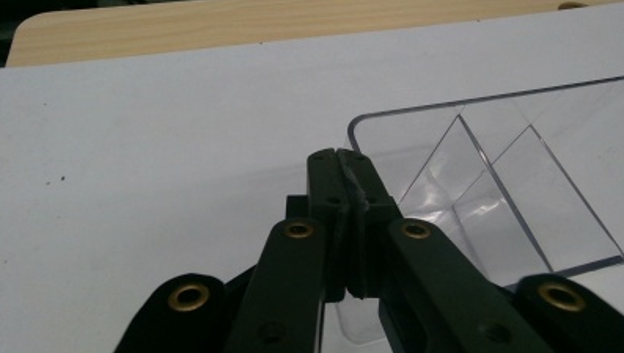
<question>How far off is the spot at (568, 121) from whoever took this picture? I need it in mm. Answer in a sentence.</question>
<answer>From the viewpoint of this photo, the spot at (568, 121) is 258 mm away.</answer>
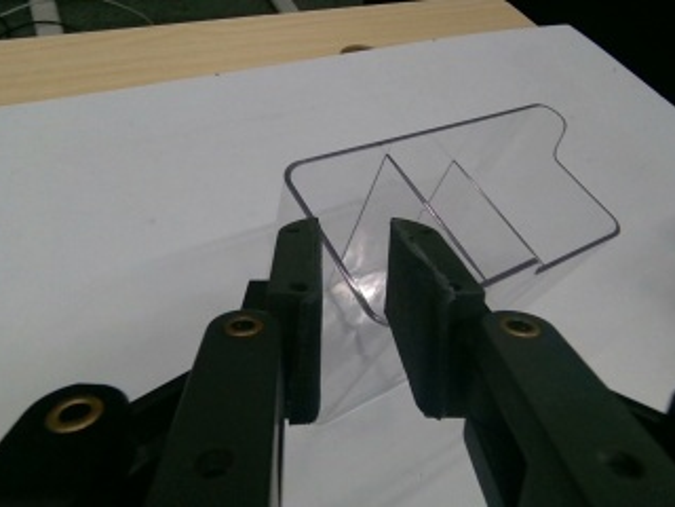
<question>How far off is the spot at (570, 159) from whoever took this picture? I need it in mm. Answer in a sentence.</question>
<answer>From the viewpoint of this photo, the spot at (570, 159) is 356 mm away.</answer>
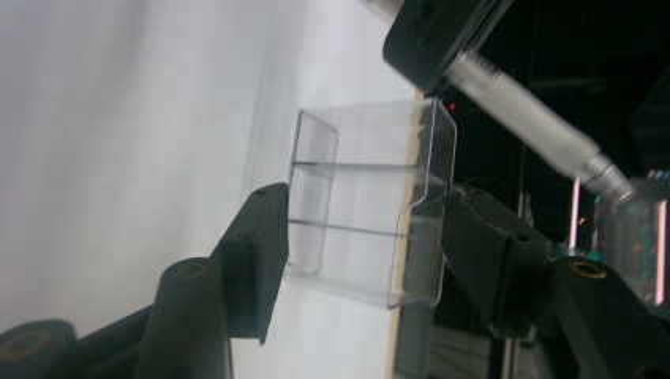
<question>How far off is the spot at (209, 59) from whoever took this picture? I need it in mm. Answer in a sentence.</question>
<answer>From the viewpoint of this photo, the spot at (209, 59) is 185 mm away.</answer>
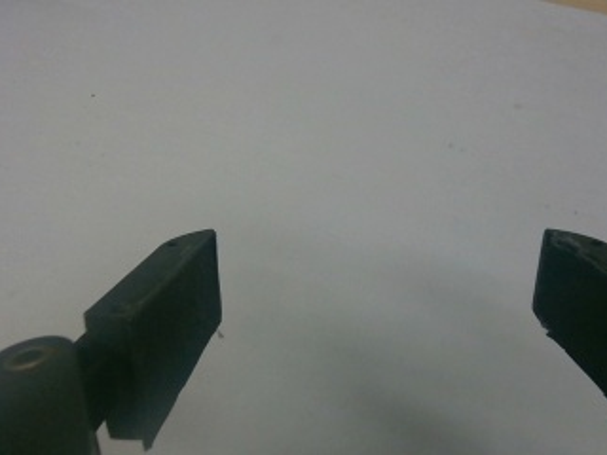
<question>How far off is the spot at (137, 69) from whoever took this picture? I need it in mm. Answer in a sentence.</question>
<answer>From the viewpoint of this photo, the spot at (137, 69) is 243 mm away.</answer>
